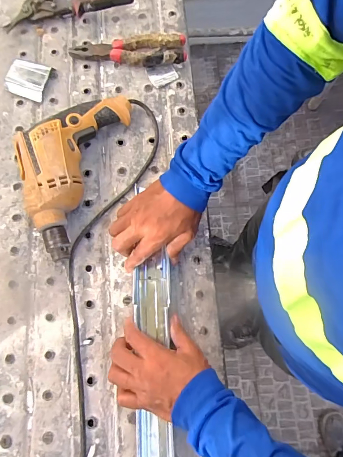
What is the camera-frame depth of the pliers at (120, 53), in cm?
58.4
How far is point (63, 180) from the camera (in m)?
0.47
